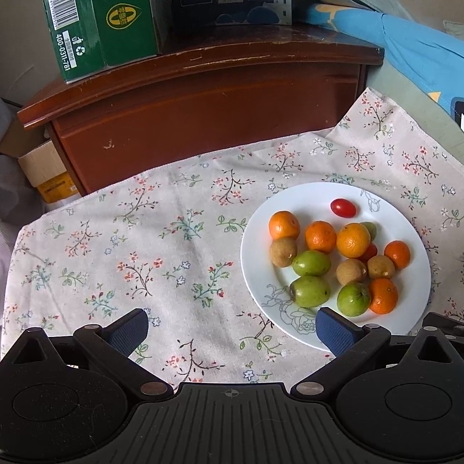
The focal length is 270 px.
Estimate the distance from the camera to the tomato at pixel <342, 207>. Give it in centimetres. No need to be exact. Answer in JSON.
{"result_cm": 28}
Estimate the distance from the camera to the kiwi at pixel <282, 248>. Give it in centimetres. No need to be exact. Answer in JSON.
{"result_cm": 24}
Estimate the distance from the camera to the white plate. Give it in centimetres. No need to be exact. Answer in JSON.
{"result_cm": 24}
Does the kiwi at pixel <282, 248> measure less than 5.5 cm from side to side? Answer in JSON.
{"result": true}
